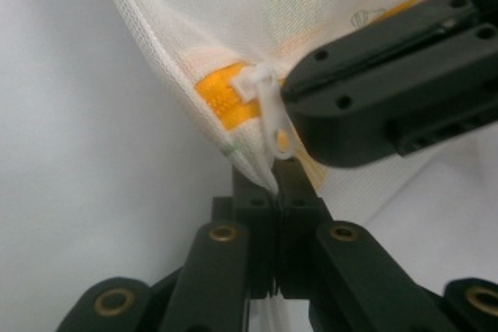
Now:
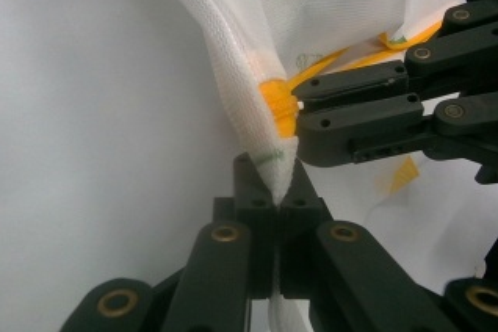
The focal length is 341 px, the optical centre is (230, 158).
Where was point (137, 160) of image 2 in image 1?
[170, 132]
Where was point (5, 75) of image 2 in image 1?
[22, 49]
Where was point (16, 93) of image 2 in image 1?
[34, 67]
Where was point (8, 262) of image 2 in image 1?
[40, 248]
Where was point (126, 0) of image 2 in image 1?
out of view
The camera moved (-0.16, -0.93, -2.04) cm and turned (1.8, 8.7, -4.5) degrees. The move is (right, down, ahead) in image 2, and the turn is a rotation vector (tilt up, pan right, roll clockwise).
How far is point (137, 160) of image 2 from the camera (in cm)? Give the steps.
Same point in image 1: (170, 132)
Lens distortion: small
Corrected for the turn = (170, 132) rotated by (-1.8, -8.7, 4.5) degrees = (117, 135)
Parallax in y = 135 - 160 = -25 px
Pixels from centre = 135 - 158 = -23 px
Depth = (focal length * move down - pixels from centre * move ahead) / parallax = (341 * (-0.93) - (-23) * (-2.04)) / (-25) = (-317.13 - 46.92) / (-25) = -364.05 / (-25) = 14.6 cm
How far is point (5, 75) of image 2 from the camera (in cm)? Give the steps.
Same point in image 1: (22, 49)
Lens distortion: small
Corrected for the turn = (22, 49) rotated by (-1.8, -8.7, 4.5) degrees = (-44, 30)
Parallax in x = -44 - 5 = -49 px
Pixels from centre = -44 - 230 = -274 px
Depth = (focal length * move right - pixels from centre * move ahead) / parallax = (341 * (-0.16) - (-274) * (-2.04)) / (-49) = (-54.56 - 558.96) / (-49) = -613.52 / (-49) = 12.5 cm
